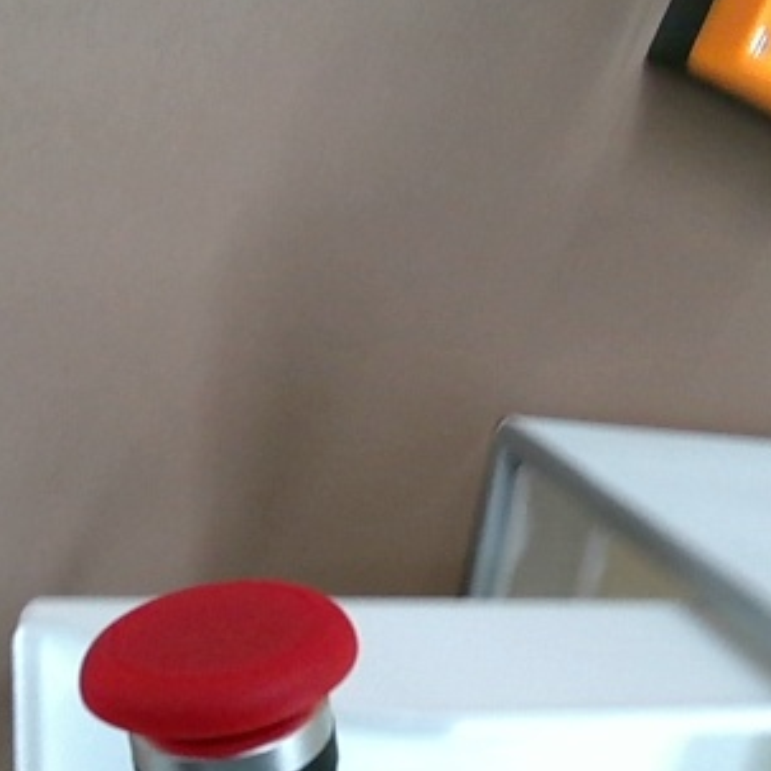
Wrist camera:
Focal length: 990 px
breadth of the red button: 4 centimeters
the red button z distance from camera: 14 centimeters
